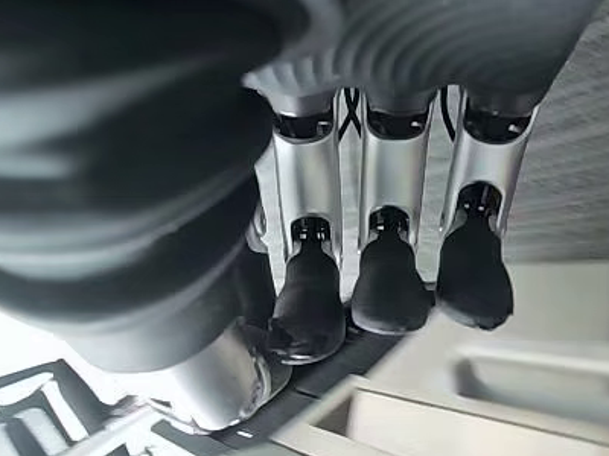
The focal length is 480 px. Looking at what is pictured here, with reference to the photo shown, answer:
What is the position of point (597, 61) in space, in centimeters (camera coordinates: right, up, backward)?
(35.8, 20.2, -59.3)

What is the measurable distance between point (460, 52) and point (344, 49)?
16 millimetres

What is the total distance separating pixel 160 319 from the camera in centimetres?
6.9

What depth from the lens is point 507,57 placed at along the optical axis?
73mm

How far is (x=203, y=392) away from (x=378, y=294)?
0.177 ft

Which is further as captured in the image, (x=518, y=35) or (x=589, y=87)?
(x=589, y=87)

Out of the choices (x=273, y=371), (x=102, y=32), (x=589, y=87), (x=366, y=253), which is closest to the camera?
(x=102, y=32)

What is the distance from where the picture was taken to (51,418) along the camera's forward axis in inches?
69.61

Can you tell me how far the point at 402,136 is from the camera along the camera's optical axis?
12.7cm

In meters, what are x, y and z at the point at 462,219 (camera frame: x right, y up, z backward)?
(0.046, 0.002, -0.137)

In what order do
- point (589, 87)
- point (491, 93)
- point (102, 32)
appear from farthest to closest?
point (589, 87) > point (491, 93) > point (102, 32)

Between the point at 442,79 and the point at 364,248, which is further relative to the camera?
the point at 364,248

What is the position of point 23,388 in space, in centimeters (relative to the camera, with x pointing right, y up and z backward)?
(-98.1, -56.9, -173.7)

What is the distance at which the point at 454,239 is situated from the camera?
0.133m

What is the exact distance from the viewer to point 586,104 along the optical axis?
0.617m

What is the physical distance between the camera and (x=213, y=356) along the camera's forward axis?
8.6cm

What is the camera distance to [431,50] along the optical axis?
0.071m

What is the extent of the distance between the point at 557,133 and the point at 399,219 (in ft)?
2.014

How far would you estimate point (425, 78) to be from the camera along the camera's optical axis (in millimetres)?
77

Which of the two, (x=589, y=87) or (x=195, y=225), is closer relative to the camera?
(x=195, y=225)

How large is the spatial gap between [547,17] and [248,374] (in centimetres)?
8.1

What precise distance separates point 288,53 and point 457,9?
0.073ft

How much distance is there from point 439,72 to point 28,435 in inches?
81.38
